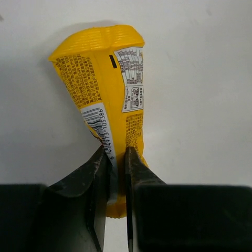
From the viewpoint of this photo, the small yellow-orange bar @ <106, 89> is twelve centimetres away.
A straight line from the small yellow-orange bar @ <106, 89> to the point at <114, 220> would be twelve centimetres long.
In the real scene, the point at <3, 42> and the point at <243, 115> are separated by twenty-one centimetres, point to point.
Between the point at <226, 151> and the point at <160, 55>, the more distant from the lens is the point at <226, 151>.
The actual distance between the point at <160, 55> and the point at <240, 173> is close to fifteen centimetres.
The point at <3, 42> is at a depth of thirteen centimetres.
Relative to the camera, the point at <243, 115> sits at a depth of twenty centimetres.
The camera is separated from the point at <114, 220> by eighteen centimetres.
